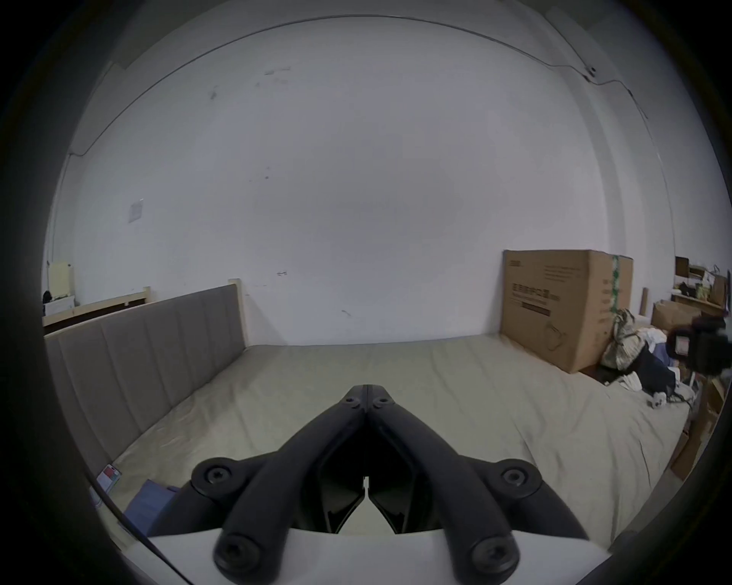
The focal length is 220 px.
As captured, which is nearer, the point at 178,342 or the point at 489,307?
the point at 178,342

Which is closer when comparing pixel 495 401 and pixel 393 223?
pixel 495 401

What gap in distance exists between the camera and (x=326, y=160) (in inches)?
39.18

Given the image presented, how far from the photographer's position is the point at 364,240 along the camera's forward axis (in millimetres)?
1070

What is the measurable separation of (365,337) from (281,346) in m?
0.46

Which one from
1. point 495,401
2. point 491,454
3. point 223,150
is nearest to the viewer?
point 491,454

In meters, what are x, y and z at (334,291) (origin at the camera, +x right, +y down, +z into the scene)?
(-0.164, -0.007, 1.106)

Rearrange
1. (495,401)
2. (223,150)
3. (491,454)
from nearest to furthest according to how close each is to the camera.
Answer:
(491,454), (495,401), (223,150)

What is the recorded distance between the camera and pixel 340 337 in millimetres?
1143

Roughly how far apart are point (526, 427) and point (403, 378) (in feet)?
1.50

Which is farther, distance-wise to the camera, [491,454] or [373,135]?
[373,135]

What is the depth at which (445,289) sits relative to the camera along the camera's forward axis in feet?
3.67

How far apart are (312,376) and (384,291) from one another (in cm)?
55.8

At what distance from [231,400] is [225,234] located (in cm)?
89.6

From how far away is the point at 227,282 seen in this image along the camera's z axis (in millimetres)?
1072

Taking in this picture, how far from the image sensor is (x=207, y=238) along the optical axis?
3.370 feet

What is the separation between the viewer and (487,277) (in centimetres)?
111.8

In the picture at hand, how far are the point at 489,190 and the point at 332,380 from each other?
1.27m

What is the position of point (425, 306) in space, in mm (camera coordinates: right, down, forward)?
(318, 70, 1129)

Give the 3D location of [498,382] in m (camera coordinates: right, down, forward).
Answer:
(0.473, 0.319, 0.637)

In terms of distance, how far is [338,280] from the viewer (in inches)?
43.24

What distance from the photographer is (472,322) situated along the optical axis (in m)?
1.15

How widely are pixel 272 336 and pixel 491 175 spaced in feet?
5.17
